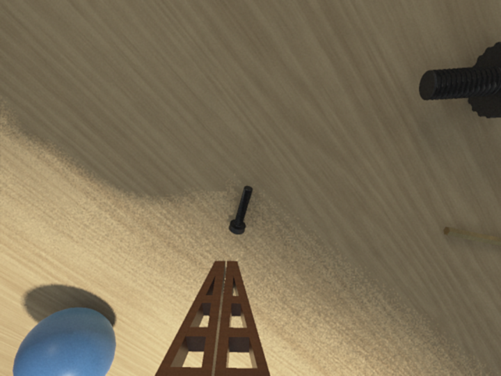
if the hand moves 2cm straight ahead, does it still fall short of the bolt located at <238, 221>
Yes
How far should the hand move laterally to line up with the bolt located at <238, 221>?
Right: 0.4cm
